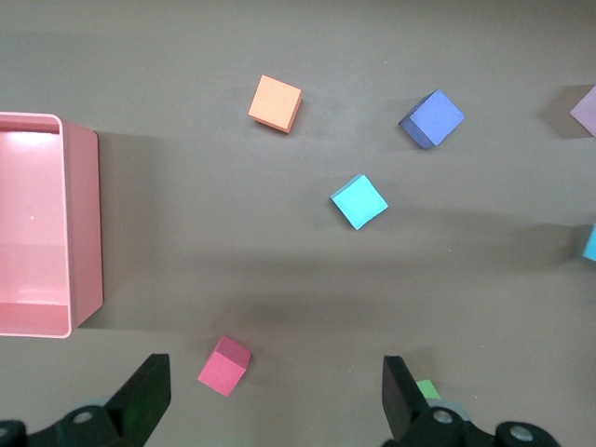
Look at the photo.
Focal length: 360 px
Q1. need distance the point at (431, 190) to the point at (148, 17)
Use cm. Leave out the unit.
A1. 53

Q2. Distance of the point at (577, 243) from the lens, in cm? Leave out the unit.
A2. 61

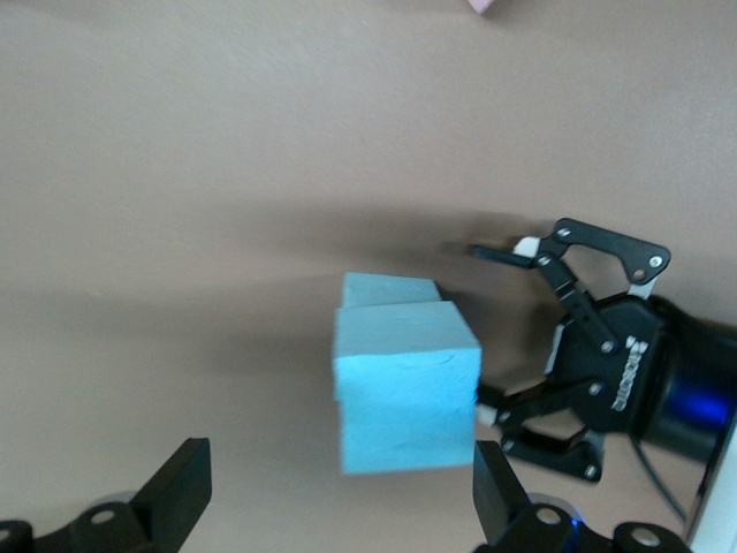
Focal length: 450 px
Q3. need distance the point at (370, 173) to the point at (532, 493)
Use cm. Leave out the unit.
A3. 28

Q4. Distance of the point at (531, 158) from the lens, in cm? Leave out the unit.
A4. 28

